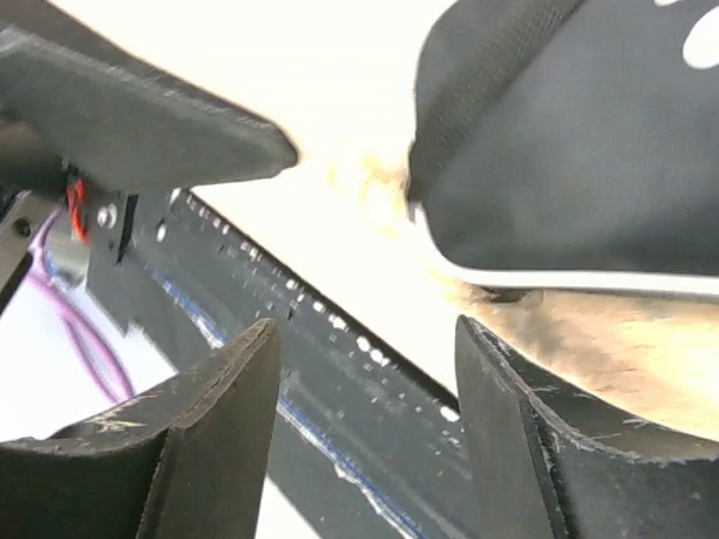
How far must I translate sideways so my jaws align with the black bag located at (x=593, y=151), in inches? Probably 2 inches to the right.
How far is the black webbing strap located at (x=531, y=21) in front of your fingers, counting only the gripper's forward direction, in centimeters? 6 centimeters forward.
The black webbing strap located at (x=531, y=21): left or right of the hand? Right, I think.
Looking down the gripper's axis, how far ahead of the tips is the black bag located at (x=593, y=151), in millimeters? Something like 28 millimeters.
